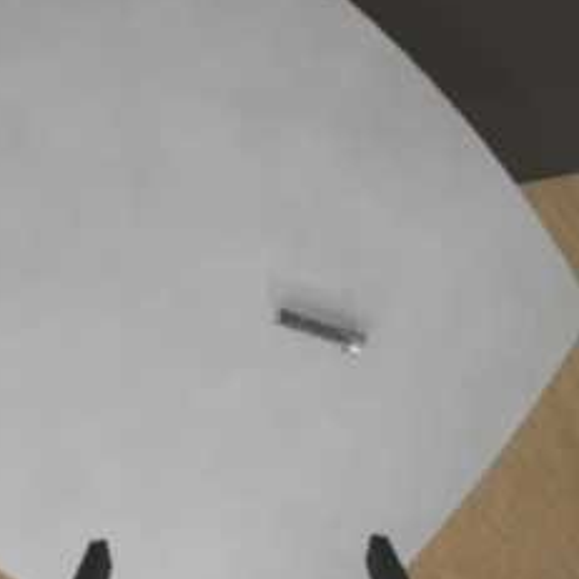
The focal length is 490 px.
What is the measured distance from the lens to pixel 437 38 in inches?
26.10

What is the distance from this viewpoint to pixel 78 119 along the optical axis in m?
0.291

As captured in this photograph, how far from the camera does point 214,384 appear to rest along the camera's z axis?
316 mm

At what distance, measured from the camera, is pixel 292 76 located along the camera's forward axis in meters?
0.335

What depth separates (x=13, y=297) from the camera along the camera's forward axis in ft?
0.911

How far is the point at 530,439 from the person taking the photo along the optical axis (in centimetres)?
133.8

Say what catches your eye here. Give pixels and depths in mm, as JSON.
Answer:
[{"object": "bolt", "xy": [322, 332], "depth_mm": 325}]
